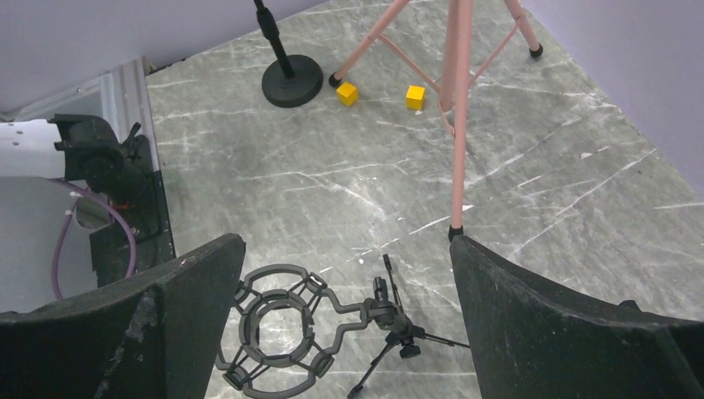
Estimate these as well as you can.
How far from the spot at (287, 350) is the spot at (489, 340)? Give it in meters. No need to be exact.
~0.41 m

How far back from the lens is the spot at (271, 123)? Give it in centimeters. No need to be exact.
~62 cm

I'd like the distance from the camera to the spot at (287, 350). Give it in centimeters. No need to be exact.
~47 cm

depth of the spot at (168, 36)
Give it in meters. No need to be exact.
~0.71 m

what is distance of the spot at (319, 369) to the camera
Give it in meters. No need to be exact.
~0.26 m

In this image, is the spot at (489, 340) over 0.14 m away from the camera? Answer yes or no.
no

